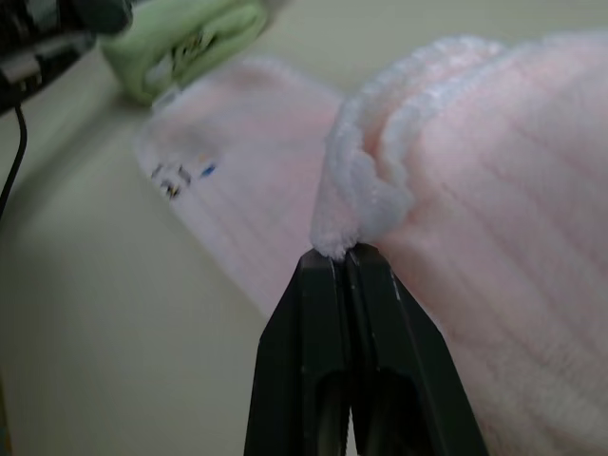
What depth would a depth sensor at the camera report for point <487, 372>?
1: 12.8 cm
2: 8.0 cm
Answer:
2
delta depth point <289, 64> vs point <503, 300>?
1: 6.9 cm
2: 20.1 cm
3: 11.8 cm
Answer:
2
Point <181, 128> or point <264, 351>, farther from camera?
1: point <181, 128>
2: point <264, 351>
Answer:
1
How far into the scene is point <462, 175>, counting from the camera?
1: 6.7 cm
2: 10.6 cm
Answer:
2
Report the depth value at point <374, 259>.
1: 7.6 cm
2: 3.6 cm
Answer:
1
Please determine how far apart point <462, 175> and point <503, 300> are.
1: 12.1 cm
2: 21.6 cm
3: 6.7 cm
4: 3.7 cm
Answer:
4
